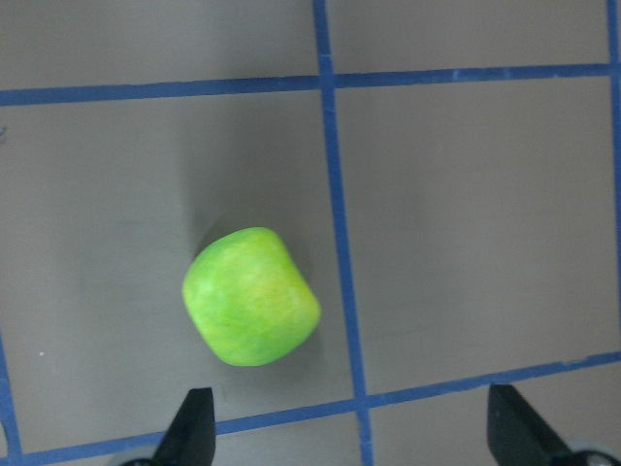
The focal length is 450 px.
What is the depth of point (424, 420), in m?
0.35
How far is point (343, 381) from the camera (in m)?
0.34
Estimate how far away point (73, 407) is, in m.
0.30
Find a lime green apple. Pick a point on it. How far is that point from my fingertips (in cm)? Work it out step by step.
Where the fingertips would meet: at (348, 396), depth ≈ 16.0 cm
Lime green apple: at (253, 308), depth ≈ 24.6 cm
Forward = object depth - fingertip depth = 24.6 - 16.0 = 8.6 cm
Right of the fingertips ≈ -4.5 cm
Down from the fingertips ≈ -1.7 cm
Straight-line distance = √(forward² + right² + down²) = √(8.6² + (-4.5)² + (-1.7)²) = 9.9 cm
